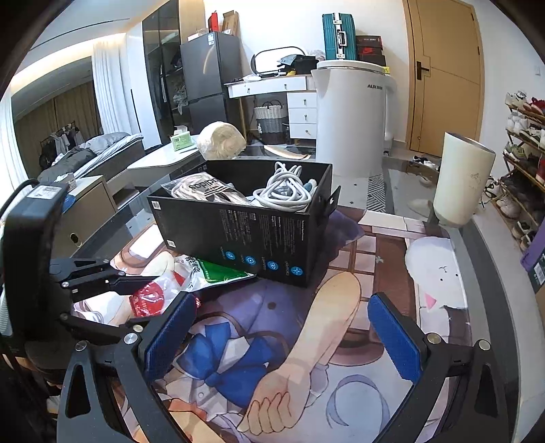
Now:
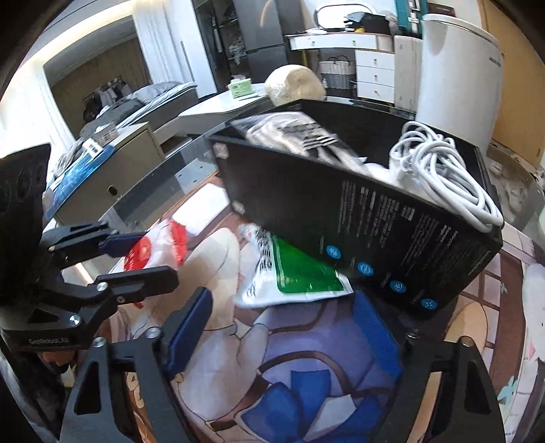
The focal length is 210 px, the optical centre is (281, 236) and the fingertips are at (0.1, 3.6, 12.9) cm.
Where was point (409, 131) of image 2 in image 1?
[277, 168]
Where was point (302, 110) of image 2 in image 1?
[206, 170]
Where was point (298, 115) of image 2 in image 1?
[202, 174]
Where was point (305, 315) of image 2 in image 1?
[215, 292]
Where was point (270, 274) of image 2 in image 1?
[200, 273]
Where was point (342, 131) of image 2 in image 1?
[234, 177]
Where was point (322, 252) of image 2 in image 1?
[224, 257]
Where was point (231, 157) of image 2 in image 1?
[162, 209]
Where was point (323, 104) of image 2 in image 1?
[224, 162]
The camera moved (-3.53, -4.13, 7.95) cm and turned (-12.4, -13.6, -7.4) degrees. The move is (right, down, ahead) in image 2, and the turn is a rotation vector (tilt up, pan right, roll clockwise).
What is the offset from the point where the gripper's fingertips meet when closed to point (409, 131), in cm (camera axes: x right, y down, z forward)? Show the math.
In image 1: (277, 168)
Lens distortion: too large to triangulate
Estimated depth ≈ 12.6 cm
Right of the camera ≈ 10.0 cm
Down from the camera ≈ -8.2 cm
From the fingertips = (right, down, depth) − fingertips = (10.0, -8.2, 12.6) − (0.1, 3.6, 12.9) = (9.9, -11.8, -0.3) cm
Would closing now pinch that exact spot? no
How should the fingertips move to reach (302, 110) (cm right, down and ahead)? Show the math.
In image 1: (206, 170)
Lens distortion: too large to triangulate
Estimated depth ≈ 17.0 cm
Right of the camera ≈ 2.0 cm
Down from the camera ≈ -11.8 cm
From the fingertips = (right, down, depth) − fingertips = (2.0, -11.8, 17.0) − (0.1, 3.6, 12.9) = (1.9, -15.4, 4.1) cm
Would closing now pinch that exact spot? no
